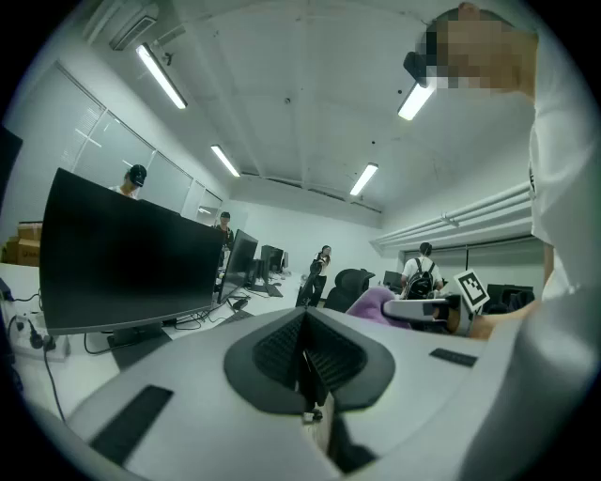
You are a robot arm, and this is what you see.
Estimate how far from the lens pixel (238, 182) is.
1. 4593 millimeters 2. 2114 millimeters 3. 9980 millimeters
1.
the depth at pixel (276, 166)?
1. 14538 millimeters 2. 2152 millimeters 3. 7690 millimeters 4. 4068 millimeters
4.
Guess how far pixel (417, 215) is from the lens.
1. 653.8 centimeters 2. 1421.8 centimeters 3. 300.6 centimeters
3.
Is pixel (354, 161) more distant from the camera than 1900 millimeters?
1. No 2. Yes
2.
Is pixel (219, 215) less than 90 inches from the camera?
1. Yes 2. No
2.
